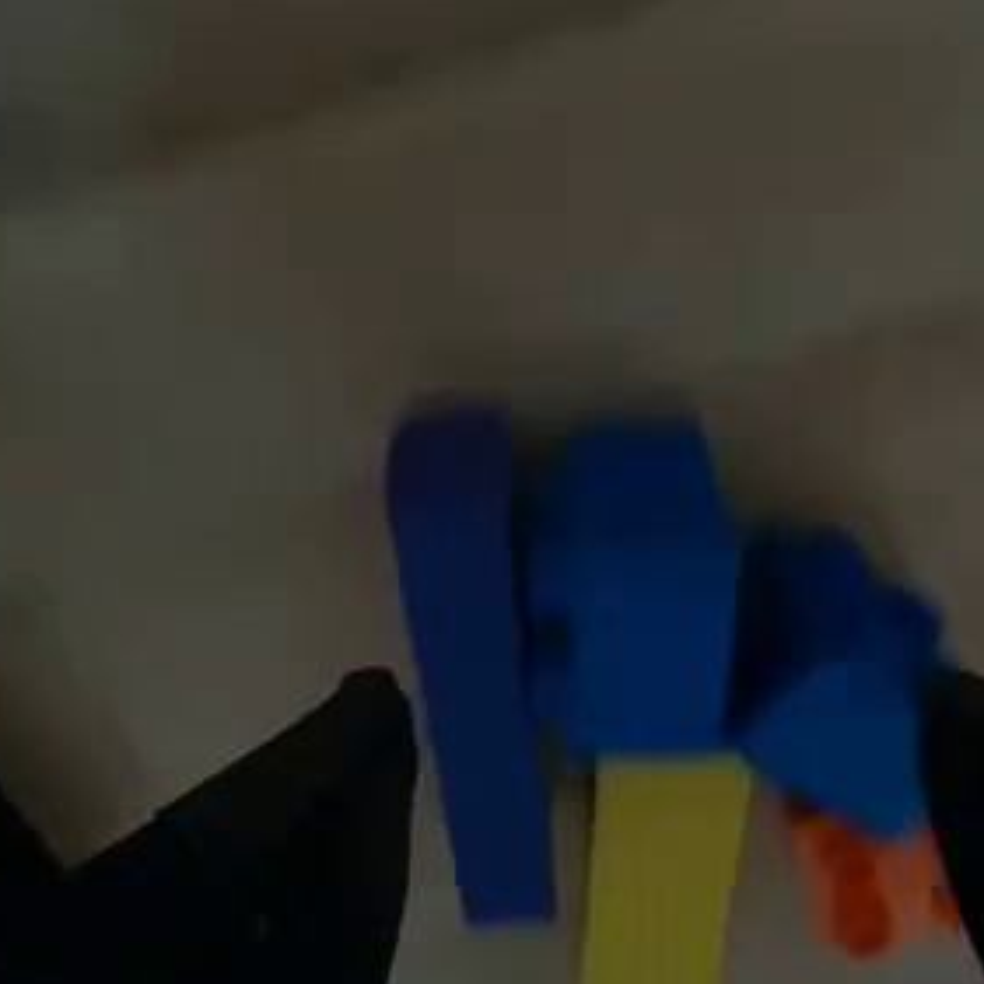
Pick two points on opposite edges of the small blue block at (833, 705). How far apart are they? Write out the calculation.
Real size ≈ 3.8 cm
Opposite edges: (826, 810), (846, 538)
Size in the image = √((846 - 826)² + (810 - 538)²) = 273 px
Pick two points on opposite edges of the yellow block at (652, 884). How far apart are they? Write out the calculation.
Real size ≈ 2.3 cm
Opposite edges: (589, 880), (728, 890)
Size in the image = √((728 - 589)² + (890 - 880)²) = 139 px
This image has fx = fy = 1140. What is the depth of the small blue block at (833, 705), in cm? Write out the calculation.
Distance = focal length × real size / size in the image = 1140 × 3.8 / 273 = 15.9 cm
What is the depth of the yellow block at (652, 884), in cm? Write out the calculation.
Distance = focal length × real size / size in the image = 1140 × 2.3 / 139 = 18.9 cm
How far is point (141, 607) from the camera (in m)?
0.17
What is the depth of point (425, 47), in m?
0.13
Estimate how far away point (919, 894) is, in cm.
17.6
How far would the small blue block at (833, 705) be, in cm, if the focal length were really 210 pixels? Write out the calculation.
Distance = focal length × real size / size in the image = 210 × 3.8 / 273 = 2.9 cm
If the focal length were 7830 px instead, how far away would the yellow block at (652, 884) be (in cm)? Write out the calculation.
Distance = focal length × real size / size in the image = 7830 × 2.3 / 139 = 129.6 cm
